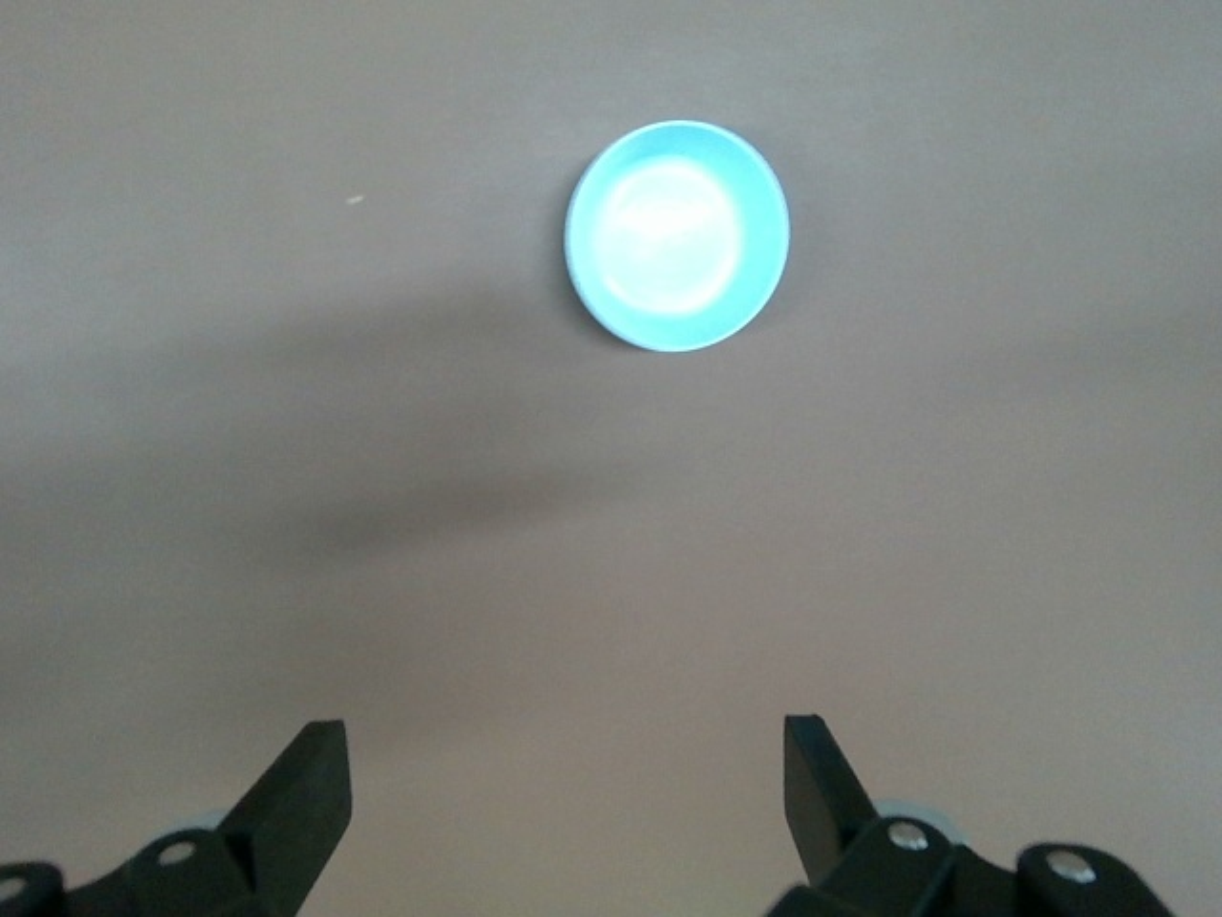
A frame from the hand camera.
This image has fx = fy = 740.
The span of the blue bowl from edge to edge is 12.1cm.
The blue bowl sits 42.9cm from the camera.
